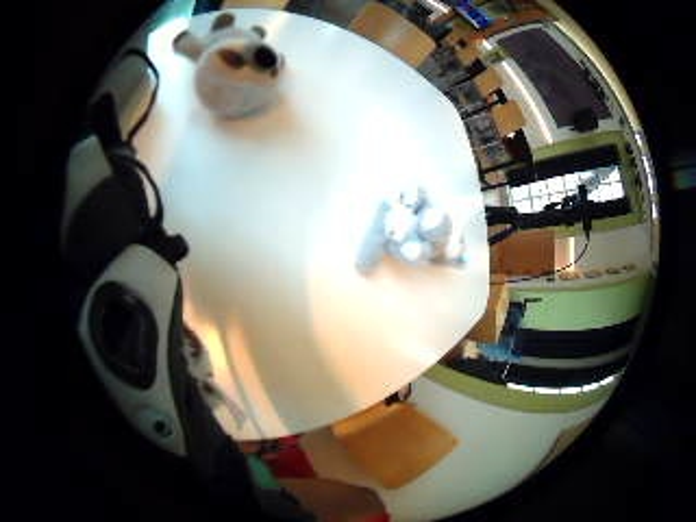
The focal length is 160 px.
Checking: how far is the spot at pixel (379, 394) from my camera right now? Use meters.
around 0.181 meters
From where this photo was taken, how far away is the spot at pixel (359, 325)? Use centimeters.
around 16.8 centimeters
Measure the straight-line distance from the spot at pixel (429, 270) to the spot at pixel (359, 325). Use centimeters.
around 13.0 centimeters
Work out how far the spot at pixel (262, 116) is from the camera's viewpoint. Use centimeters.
around 11.8 centimeters
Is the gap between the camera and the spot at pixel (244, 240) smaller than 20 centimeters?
yes
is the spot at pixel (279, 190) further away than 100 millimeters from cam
yes
